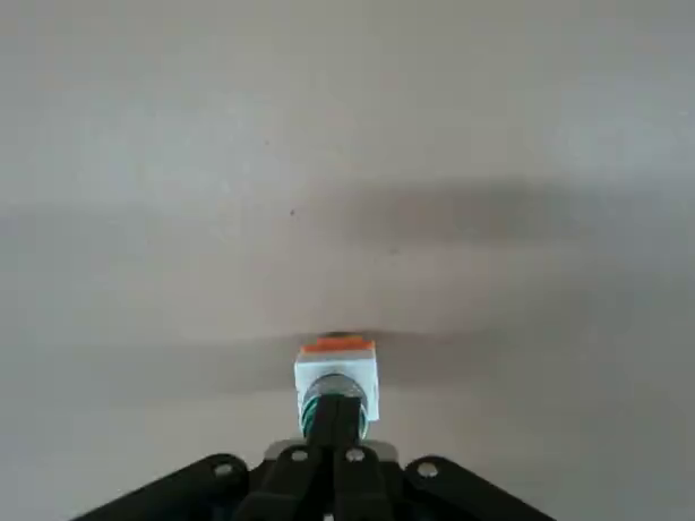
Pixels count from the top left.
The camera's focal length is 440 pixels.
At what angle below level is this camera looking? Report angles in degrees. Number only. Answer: 81
